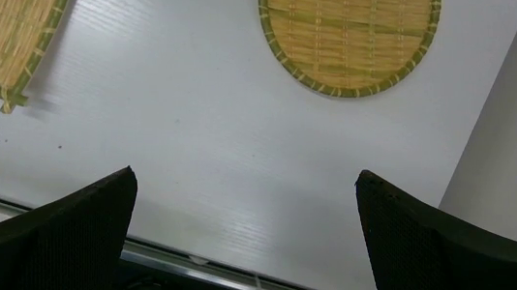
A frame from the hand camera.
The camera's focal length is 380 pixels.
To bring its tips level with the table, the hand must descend 21.6 centimetres.
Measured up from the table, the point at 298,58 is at 1.5 centimetres.
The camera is 35.8 centimetres above the table.
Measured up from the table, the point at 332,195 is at 0.0 centimetres.
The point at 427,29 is 1.8 centimetres above the table.
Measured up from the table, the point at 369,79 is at 1.6 centimetres.
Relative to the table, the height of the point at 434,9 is 1.9 centimetres.
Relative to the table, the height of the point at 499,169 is 2.3 centimetres.
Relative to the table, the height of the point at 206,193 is 0.0 centimetres.
